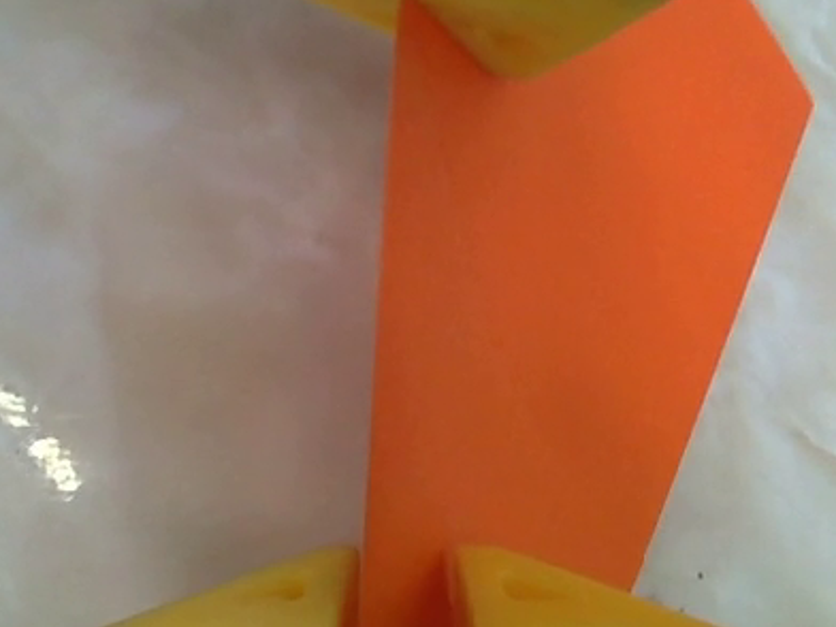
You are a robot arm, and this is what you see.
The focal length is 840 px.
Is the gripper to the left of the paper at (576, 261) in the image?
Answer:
Yes.
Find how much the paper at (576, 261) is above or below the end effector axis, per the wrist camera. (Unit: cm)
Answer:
Up by 2.2 cm.
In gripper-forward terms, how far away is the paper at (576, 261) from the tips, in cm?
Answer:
3.9 cm.
